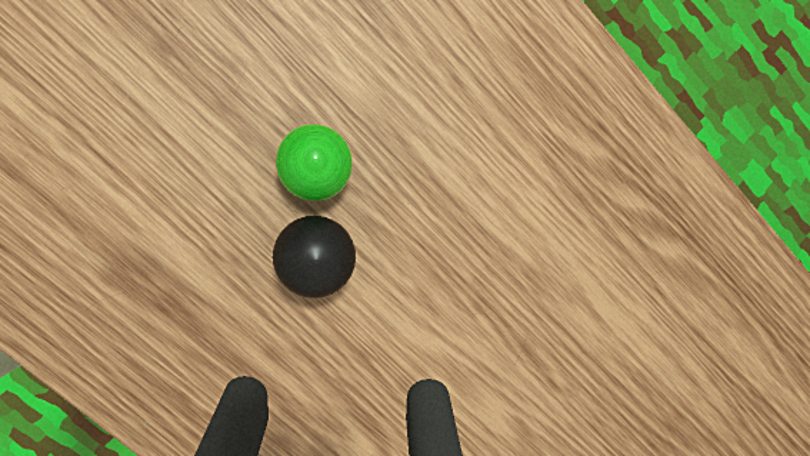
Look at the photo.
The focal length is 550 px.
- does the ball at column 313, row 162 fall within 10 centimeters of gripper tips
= no
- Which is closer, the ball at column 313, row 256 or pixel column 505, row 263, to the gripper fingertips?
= ball at column 313, row 256
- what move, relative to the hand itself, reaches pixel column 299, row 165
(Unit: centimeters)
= left by 5.1, up by 2.2, forward by 30.5
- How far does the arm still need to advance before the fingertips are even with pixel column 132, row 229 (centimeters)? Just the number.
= 33.2
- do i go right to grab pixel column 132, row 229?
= no
